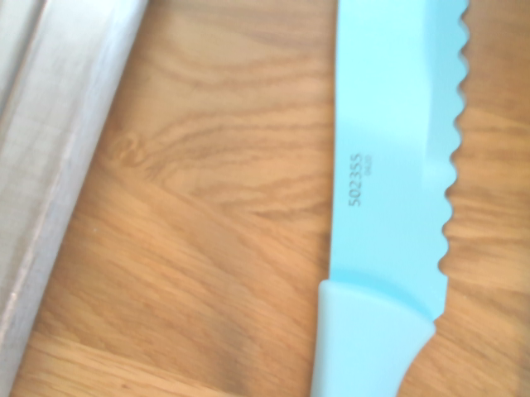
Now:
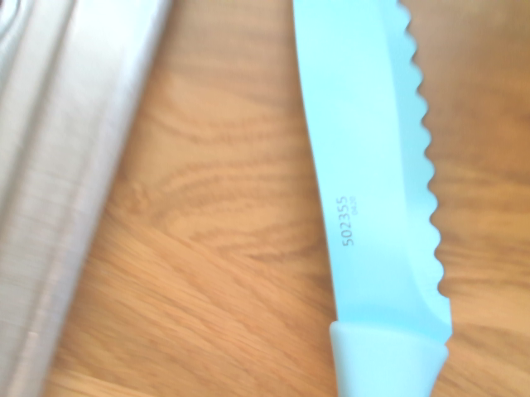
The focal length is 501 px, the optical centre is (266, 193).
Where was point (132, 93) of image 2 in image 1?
[124, 26]
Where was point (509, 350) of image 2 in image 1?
out of view
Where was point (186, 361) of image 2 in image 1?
[186, 328]
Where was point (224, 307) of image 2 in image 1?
[227, 269]
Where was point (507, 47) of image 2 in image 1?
out of view
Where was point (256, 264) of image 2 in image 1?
[262, 222]
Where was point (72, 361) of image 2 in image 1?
[59, 326]
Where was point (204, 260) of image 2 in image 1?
[206, 218]
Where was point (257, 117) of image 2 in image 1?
[265, 59]
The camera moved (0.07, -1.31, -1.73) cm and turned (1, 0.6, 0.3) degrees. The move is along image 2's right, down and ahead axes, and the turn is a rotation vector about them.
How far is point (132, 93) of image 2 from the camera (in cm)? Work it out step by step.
Same point in image 1: (124, 26)
Lens distortion: small
With the camera's turn undone = (124, 26) rotated by (-1, -0.6, -0.3) degrees = (118, 36)
Shift in y = 36 - 93 = -57 px
Pixels from centre = 36 - 193 = -157 px
Depth = (focal length × move down - pixels from centre × move ahead) / shift = (501 × (-1.31) - (-157) × (-1.73)) / (-57) = (-656.31 - 271.61) / (-57) = -927.92 / (-57) = 16.3 cm
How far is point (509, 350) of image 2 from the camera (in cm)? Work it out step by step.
Same point in image 1: out of view, so can't triangulate
Estimated depth ≈ 17.9 cm
